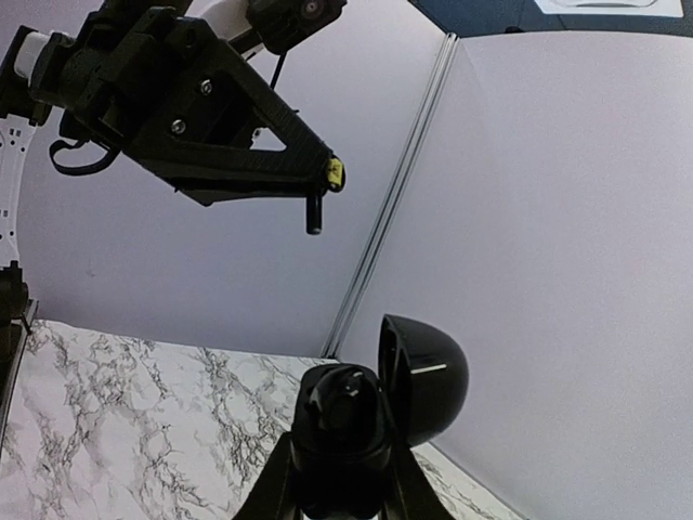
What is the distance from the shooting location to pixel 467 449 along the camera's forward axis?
633 mm

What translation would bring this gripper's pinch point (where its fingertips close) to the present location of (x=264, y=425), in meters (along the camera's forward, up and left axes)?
(0.453, -0.215, 0.116)

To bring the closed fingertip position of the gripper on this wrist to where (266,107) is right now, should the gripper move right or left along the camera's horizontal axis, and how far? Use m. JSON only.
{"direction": "left", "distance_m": 0.029}

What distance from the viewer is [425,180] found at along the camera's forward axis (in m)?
0.902

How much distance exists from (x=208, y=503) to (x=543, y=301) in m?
0.615

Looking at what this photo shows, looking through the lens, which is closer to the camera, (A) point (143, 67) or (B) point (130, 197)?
(A) point (143, 67)

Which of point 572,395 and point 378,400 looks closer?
point 378,400

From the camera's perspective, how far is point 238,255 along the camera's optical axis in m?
0.786

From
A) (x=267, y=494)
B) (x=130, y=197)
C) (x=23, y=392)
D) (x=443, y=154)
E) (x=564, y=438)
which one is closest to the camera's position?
(x=267, y=494)

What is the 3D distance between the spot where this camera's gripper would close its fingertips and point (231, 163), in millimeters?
109

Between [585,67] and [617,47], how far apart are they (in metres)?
0.094

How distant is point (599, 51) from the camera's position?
57.3 centimetres

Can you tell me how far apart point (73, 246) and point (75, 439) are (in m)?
0.390

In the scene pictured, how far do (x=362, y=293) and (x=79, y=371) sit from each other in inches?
27.48

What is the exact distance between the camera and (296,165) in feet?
0.455

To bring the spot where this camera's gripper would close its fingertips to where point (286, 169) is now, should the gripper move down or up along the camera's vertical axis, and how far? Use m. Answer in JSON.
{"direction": "up", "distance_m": 0.085}

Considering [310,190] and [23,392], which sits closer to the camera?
[310,190]

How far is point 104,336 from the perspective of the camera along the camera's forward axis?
581 mm

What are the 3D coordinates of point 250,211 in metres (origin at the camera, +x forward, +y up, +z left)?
(0.771, 0.096, 0.181)

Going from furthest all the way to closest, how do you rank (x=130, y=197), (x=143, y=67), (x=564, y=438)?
(x=130, y=197)
(x=564, y=438)
(x=143, y=67)

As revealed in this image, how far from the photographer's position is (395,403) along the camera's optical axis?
7.2 centimetres

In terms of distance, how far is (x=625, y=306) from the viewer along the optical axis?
0.482m

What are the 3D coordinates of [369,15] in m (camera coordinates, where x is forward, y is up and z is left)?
(0.771, 0.584, -0.080)

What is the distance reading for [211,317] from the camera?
2.585ft

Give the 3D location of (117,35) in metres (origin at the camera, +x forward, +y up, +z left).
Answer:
(0.182, 0.143, 0.141)

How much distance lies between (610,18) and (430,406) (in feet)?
8.747

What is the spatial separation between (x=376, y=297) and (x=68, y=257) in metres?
0.709
